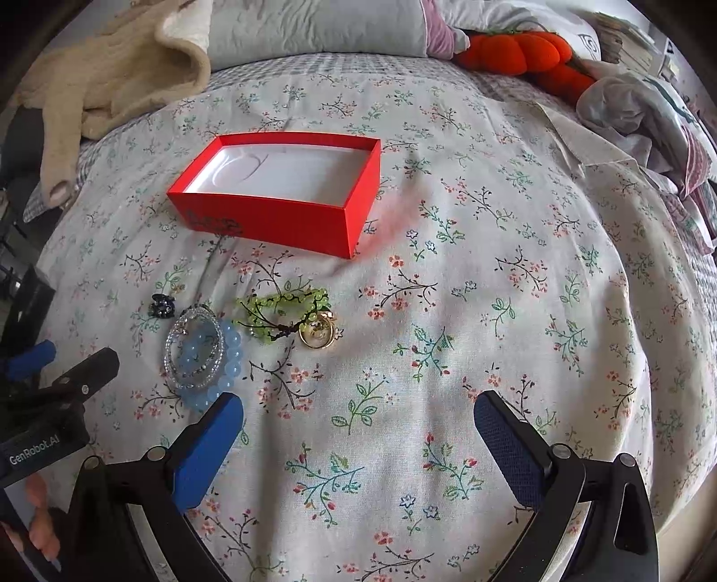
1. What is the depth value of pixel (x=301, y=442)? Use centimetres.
Maybe 15.2cm.
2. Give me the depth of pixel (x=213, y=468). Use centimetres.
Depth: 7.4cm.
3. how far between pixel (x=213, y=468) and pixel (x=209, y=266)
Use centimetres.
My estimate is 19.4cm.
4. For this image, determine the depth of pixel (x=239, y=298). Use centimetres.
It's roughly 20.0cm from the lens.
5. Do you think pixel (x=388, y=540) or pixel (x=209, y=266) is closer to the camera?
Closer: pixel (x=388, y=540)
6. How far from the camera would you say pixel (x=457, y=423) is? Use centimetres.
Looks like 16.3cm.
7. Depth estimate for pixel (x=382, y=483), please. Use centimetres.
Approximately 14.5cm.
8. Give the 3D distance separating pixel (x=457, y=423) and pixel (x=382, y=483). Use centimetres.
They're about 6.2cm apart.
